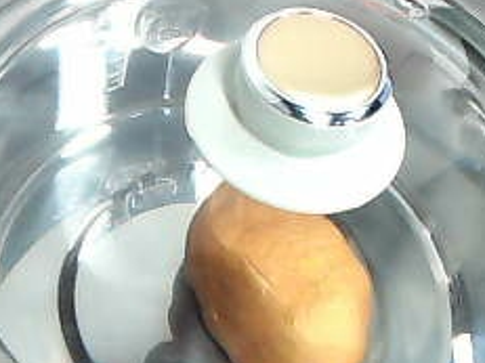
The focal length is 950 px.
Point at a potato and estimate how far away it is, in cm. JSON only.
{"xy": [280, 282], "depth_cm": 34.7}
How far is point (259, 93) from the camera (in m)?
0.274
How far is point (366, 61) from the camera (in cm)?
29.0
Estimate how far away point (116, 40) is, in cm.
38.3
